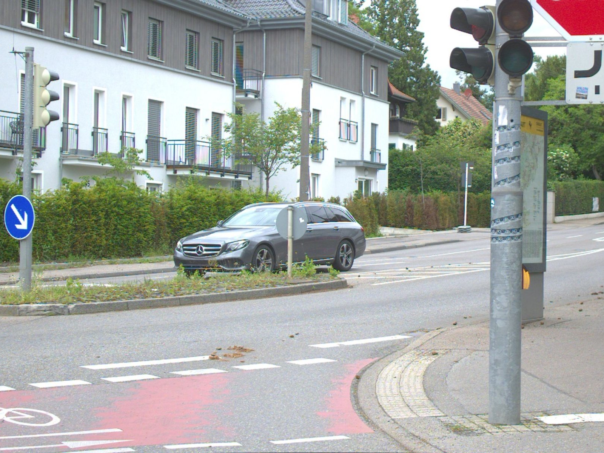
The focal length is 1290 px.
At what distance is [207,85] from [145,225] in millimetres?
17423

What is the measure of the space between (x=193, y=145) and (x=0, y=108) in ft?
39.2

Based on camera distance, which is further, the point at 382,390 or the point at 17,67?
the point at 17,67

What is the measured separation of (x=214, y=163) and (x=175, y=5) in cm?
657

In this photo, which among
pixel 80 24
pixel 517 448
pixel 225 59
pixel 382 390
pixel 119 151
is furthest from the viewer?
pixel 225 59

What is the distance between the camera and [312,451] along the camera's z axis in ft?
26.7

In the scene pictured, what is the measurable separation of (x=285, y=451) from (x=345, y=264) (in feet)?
62.0

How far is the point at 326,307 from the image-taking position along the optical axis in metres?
18.4

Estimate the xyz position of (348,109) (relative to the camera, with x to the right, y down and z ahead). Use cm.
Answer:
(226, -568, 6296)

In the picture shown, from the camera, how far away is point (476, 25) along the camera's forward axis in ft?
29.5

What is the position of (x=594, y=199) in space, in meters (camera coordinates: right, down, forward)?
(18.05, -1.62, 79.54)

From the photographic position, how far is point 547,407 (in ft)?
32.0

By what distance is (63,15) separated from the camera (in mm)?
42260

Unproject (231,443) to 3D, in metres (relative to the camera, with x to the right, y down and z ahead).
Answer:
(-0.45, 1.39, 8.31)

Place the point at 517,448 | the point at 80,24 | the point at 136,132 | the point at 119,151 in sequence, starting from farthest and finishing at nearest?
1. the point at 136,132
2. the point at 80,24
3. the point at 119,151
4. the point at 517,448

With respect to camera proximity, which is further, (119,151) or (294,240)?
(119,151)

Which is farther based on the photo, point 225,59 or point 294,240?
point 225,59

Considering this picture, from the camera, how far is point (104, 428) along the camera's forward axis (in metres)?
8.82

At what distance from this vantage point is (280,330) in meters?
15.5

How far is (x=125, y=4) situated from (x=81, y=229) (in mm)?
15268

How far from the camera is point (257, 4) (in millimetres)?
60987

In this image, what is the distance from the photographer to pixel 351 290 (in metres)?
21.9

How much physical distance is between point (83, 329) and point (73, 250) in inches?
684
